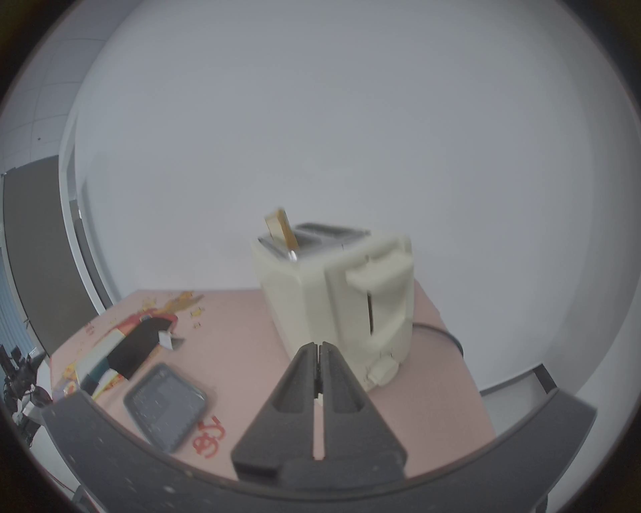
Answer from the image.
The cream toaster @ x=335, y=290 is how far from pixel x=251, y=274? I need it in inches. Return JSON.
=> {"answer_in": 14.9}
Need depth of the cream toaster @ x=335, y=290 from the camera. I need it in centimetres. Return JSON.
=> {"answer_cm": 11.0}
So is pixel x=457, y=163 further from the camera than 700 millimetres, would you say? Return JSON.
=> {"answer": false}
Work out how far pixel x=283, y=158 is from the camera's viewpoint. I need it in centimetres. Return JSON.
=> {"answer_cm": 31.8}
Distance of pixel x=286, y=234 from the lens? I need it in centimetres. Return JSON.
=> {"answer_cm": 18.0}
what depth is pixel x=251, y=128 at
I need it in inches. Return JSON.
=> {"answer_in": 12.0}
